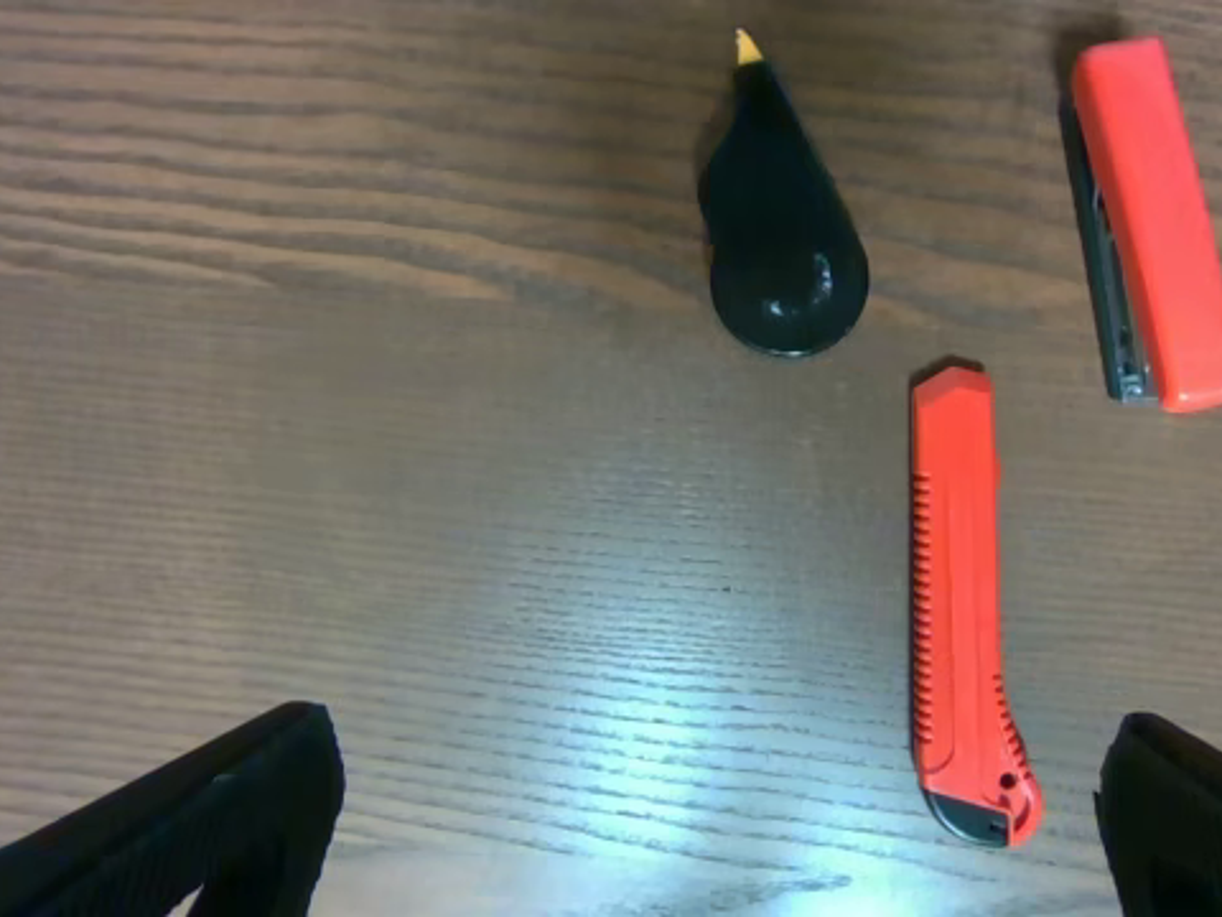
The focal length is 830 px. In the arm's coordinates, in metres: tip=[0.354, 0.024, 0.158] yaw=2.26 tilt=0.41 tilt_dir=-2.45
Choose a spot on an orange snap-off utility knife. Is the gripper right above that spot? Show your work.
Orange snap-off utility knife: pixel (978, 780)
Where the gripper would land: (714, 539)
Error right in the picture: about 0.082 m
Error up in the picture: about -0.072 m
Picture right, in the arm's axes = (cos(yaw), sin(yaw)) = (cos(2.26), sin(2.26)) = (-0.636, 0.772)
Picture up, in the arm's axes = (-sin(yaw), cos(yaw)) = (-0.772, -0.636)
Move = error right * picture right + error up * picture up = 0.082 * (-0.636, 0.772) + (-0.072) * (-0.772, -0.636) = (0.003, 0.109) m
Target = tip + move = (0.354, 0.024) + (0.003, 0.109) = (0.357, 0.133) m
Length of the move = sqrt(0.003^2 + 0.109^2) = 0.109 m
Lined up (within 0.02 m)? 0.109 >= 0.02, so no
